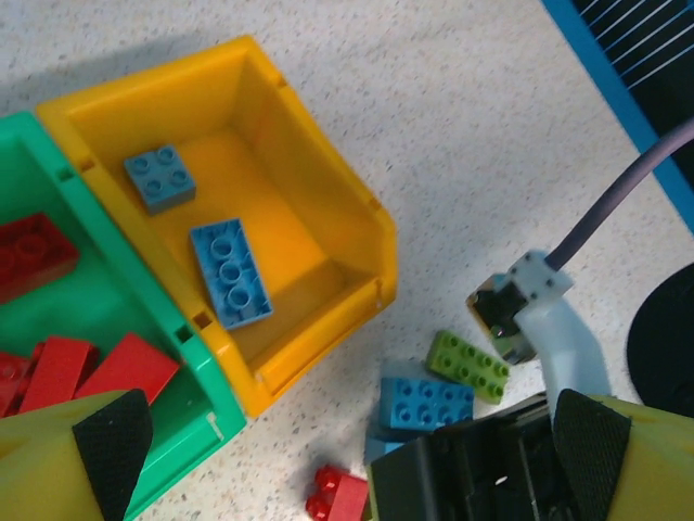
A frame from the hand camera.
proximity winner the point at (622, 204) vs the yellow bin at (326, 217) = The yellow bin at (326, 217)
the point at (550, 495) distance from viewpoint = 158 millimetres
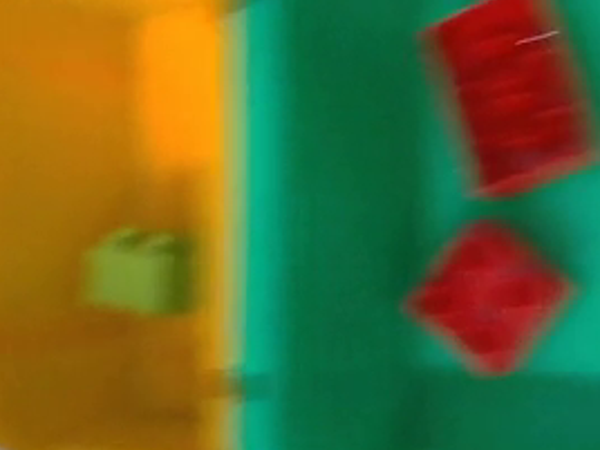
proximity winner the point at (430, 314) vs the point at (25, 269) = The point at (430, 314)
the point at (233, 182) distance from viewpoint = 207 millimetres
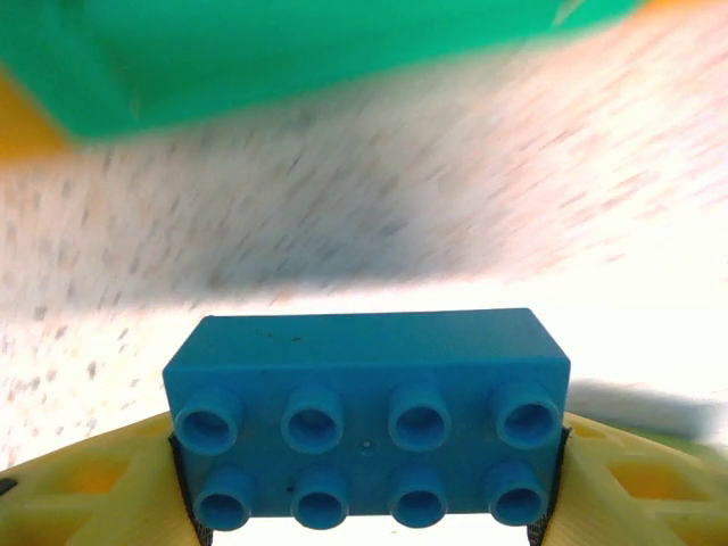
proximity winner the point at (710, 104) vs the eight-stud brick at (366, 388) = The eight-stud brick at (366, 388)
the point at (623, 226) distance from viewpoint = 137 millimetres
